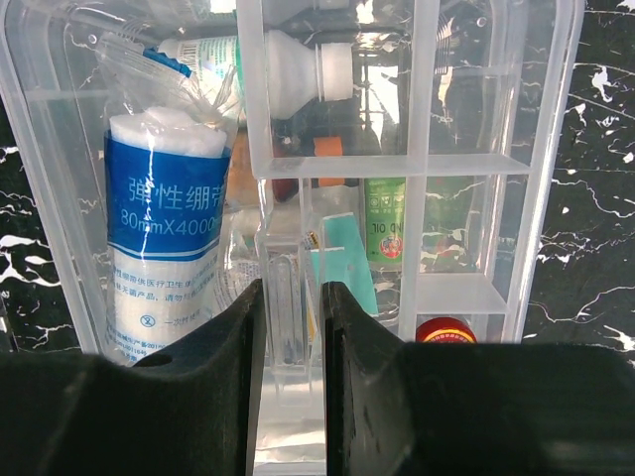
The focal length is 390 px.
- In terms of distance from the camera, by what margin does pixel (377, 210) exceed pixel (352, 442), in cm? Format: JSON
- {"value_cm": 15.0}
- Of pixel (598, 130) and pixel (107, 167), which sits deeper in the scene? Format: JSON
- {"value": "pixel (598, 130)"}
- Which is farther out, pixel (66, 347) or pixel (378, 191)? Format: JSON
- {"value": "pixel (66, 347)"}
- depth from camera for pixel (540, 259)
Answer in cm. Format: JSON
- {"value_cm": 27.8}
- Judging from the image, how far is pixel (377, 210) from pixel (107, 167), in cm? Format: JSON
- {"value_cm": 14.1}
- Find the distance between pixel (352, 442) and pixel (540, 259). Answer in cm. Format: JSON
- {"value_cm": 26.2}
